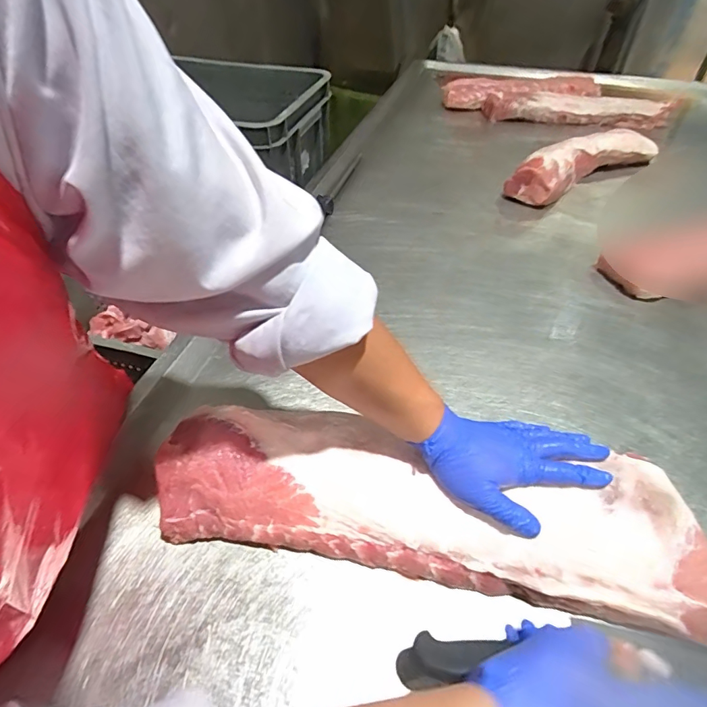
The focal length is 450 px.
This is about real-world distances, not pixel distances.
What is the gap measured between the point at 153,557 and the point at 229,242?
330mm

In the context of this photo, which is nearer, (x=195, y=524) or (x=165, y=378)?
(x=195, y=524)

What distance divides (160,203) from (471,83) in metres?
1.433

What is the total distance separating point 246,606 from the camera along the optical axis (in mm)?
404

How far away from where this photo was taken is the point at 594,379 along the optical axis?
61.2cm

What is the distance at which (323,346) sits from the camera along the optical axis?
0.322 m

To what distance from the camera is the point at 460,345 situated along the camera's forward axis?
0.655 m

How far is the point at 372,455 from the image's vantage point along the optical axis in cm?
43.7

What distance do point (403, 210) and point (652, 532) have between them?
722 millimetres

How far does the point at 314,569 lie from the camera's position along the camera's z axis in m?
0.429

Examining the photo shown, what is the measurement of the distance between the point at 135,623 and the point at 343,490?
215 millimetres

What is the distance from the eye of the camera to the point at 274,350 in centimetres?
32.0

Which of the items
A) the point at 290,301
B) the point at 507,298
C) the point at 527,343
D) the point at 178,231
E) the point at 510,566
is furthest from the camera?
the point at 507,298

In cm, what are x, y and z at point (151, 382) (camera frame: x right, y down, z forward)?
(-25.6, 3.6, 56.4)

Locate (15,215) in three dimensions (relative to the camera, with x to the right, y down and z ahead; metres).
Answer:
(-0.166, -0.068, 0.219)

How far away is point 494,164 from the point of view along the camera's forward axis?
1063 mm

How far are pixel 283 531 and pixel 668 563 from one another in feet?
1.117

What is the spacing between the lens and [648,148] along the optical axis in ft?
3.548

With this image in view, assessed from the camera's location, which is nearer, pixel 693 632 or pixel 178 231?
pixel 178 231

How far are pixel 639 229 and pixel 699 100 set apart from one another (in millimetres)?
1031

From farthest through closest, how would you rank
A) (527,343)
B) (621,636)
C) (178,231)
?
1. (527,343)
2. (621,636)
3. (178,231)

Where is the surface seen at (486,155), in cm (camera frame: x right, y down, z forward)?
(34.1, -50.9, 114.5)
